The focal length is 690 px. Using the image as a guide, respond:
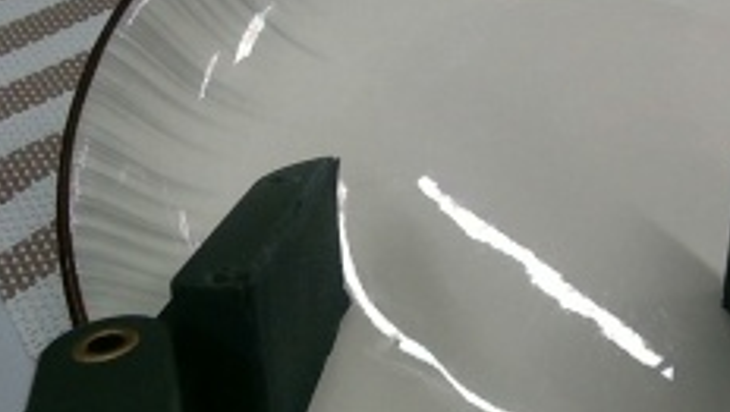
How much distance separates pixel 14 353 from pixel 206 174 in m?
0.047

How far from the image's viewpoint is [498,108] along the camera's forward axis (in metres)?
0.136

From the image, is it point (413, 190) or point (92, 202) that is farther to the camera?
point (413, 190)

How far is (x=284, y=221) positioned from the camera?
0.253ft

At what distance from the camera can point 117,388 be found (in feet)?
0.201

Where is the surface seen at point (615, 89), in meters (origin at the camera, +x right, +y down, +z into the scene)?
(0.052, -0.024, 0.134)

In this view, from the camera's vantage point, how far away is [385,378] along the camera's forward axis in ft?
0.343

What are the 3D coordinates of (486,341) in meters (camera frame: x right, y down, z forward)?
(0.019, 0.021, 0.108)

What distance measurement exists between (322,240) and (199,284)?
23mm

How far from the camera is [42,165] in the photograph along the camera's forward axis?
0.156 meters

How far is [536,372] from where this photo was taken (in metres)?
0.104

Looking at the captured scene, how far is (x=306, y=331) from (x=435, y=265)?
0.131 feet

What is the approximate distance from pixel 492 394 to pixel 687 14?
9.7 centimetres

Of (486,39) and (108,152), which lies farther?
(486,39)

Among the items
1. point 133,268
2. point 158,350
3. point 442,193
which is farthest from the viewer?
point 442,193

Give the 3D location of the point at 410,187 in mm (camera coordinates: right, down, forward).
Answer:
(9, -4, 127)

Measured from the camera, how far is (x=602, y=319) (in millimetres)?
107

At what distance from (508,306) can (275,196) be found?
0.153 ft

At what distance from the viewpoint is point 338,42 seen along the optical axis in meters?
0.144

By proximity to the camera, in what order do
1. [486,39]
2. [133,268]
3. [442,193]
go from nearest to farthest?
[133,268]
[442,193]
[486,39]

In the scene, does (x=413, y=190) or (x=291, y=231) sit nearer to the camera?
(x=291, y=231)

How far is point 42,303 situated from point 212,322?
8.0cm

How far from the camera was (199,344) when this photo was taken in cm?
6.9
